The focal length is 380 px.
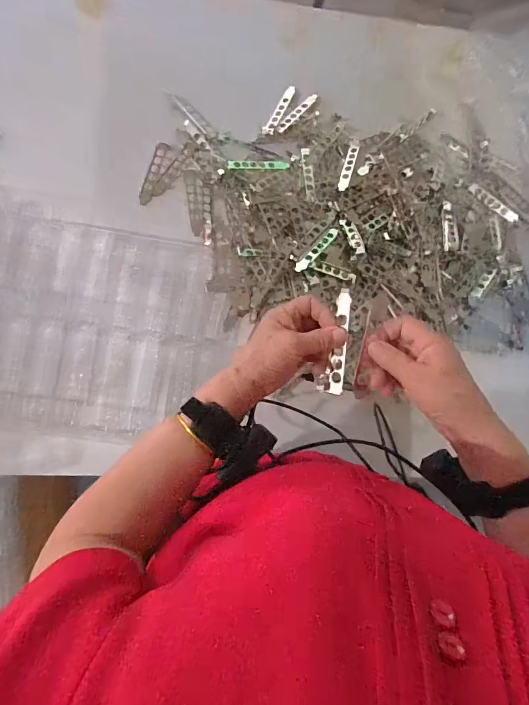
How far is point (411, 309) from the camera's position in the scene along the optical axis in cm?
69.7

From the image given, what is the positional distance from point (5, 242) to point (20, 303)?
101 mm

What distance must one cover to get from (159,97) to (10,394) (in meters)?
0.66

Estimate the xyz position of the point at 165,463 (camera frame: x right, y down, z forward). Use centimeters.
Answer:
(-9.5, 10.7, 36.5)

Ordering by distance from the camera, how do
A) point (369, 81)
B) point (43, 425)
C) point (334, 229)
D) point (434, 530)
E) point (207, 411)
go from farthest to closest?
point (369, 81) → point (334, 229) → point (43, 425) → point (207, 411) → point (434, 530)

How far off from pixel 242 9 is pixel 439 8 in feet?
2.82

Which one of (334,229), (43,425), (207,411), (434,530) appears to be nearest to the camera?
(434,530)

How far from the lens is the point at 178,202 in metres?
0.68

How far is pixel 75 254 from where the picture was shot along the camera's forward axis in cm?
63.7

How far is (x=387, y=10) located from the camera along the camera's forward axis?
4.020 ft

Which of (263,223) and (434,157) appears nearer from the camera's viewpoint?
(263,223)

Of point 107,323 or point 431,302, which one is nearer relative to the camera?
point 107,323

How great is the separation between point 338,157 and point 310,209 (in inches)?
4.92

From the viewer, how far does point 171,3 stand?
739mm

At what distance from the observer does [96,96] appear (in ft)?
2.49

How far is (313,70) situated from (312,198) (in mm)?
312

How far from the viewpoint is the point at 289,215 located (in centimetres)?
67.6

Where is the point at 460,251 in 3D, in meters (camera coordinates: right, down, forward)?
(0.365, -0.189, 0.708)

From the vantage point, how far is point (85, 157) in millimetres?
748

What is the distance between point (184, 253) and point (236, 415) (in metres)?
0.38

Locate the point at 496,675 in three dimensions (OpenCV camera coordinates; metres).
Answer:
(0.147, 0.204, 0.239)

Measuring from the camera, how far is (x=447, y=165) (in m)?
0.75

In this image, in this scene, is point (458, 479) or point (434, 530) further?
point (458, 479)
